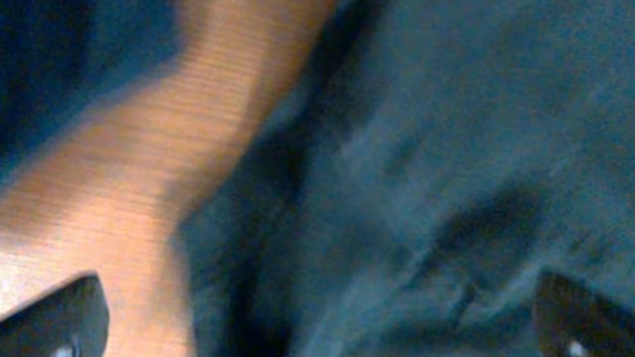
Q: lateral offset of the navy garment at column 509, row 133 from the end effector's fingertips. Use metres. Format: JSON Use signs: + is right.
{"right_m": 0.072}

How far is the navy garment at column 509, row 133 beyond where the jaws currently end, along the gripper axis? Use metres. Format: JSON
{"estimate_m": 0.082}

